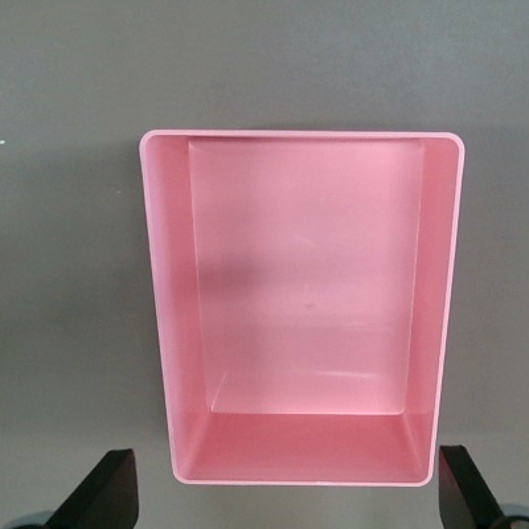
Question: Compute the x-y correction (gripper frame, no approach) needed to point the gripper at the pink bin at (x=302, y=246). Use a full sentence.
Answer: It's 5 millimeters to the left and 42 millimeters up in the gripper's frame.

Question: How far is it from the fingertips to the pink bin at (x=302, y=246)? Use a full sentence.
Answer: From the end effector fingertips to the pink bin at (x=302, y=246) it is 347 millimeters.

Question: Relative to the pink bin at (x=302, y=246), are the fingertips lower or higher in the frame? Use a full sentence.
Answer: The fingertips are lower in the frame.

